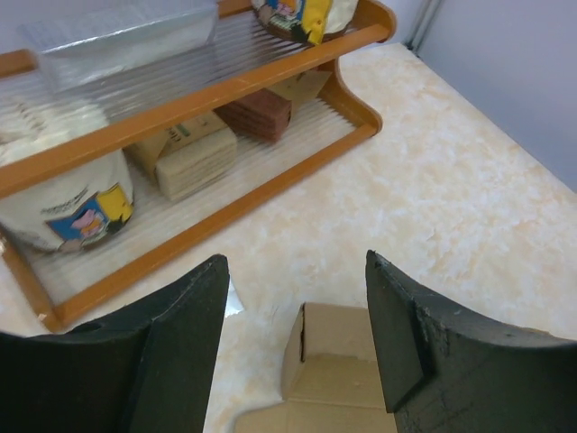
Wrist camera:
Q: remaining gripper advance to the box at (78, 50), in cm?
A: 20.8
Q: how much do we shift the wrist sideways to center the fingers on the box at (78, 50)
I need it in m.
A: 0.180 to the left
